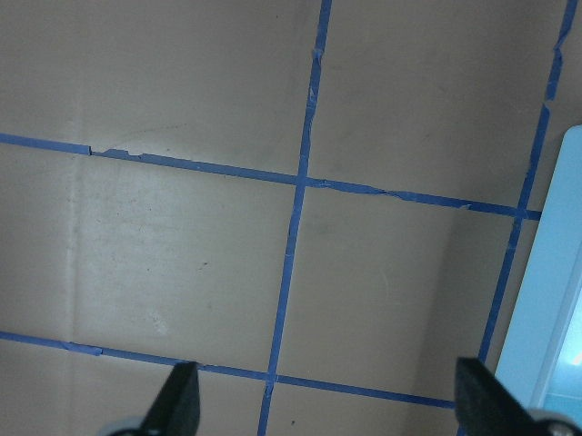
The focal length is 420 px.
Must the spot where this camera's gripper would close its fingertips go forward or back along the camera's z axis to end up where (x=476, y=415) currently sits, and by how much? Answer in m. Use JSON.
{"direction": "back", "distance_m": 0.032}

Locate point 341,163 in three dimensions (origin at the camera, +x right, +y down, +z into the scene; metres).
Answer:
(0.052, -0.058, 0.452)

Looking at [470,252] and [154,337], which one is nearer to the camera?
[470,252]

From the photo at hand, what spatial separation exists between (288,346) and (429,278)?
0.592 feet

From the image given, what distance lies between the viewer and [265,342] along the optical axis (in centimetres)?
49.9

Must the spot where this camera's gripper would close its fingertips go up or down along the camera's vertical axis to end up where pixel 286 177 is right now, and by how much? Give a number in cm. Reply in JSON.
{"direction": "up", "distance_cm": 10.1}

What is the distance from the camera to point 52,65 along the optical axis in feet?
1.460

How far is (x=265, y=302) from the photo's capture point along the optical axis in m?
0.488

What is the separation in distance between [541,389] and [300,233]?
27.7 cm

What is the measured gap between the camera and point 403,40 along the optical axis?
42.3 cm

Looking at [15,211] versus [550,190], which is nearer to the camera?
[550,190]

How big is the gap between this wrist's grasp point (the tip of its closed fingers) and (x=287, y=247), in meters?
0.315

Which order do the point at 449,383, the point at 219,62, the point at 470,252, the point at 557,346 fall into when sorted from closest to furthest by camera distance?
1. the point at 557,346
2. the point at 219,62
3. the point at 470,252
4. the point at 449,383

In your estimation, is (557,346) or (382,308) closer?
(557,346)

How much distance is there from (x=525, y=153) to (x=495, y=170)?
34 millimetres

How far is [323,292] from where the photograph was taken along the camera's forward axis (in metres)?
0.482

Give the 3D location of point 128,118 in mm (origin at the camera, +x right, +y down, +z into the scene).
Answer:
(-176, -107, 453)

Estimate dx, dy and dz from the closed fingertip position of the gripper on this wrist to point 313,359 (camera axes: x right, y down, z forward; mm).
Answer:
(12, 109, 340)

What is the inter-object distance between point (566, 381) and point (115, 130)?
583mm

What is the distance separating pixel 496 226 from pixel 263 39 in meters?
0.316

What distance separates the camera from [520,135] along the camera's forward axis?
437 mm

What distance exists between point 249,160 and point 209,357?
24.1cm

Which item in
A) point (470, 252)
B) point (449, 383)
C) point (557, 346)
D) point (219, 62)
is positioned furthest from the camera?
point (449, 383)

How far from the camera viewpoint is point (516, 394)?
0.439m

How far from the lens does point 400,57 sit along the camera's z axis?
427 millimetres

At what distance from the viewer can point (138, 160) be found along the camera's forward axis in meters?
0.461

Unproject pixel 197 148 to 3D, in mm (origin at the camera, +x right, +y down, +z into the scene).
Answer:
(-102, -75, 456)
